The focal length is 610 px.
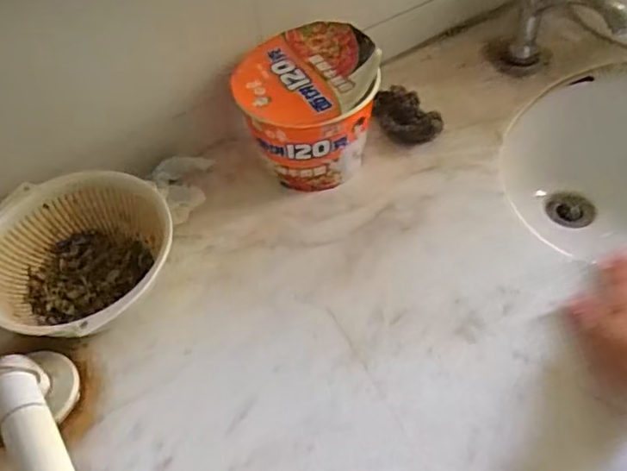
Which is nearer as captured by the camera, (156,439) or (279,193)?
(156,439)

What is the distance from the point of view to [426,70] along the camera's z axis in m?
0.755

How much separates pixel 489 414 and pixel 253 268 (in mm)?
253

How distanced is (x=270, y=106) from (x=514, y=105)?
307 mm

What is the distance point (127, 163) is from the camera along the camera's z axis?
0.690 meters

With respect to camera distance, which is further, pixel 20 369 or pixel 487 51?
pixel 487 51

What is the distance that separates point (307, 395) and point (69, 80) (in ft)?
2.491

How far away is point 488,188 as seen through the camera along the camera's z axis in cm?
64.2

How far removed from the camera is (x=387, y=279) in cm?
58.1

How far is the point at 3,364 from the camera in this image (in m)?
0.472

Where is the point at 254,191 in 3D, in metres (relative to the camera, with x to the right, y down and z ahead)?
(-0.067, -0.050, 0.695)

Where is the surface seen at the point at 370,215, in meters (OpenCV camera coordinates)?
(0.059, -0.021, 0.628)

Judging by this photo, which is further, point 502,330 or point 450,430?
point 502,330

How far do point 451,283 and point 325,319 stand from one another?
0.409 ft

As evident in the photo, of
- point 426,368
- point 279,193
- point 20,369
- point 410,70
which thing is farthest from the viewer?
point 410,70

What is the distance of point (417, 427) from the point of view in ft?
1.597

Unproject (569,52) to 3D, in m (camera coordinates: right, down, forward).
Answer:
(0.320, -0.229, 0.762)

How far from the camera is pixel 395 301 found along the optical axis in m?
0.566

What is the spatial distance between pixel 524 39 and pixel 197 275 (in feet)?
1.612

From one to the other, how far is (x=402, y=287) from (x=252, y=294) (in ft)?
0.464

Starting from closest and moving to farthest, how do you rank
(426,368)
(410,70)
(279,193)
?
(426,368)
(279,193)
(410,70)

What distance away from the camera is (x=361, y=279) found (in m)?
0.581

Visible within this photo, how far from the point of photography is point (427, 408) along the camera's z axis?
49.7 cm
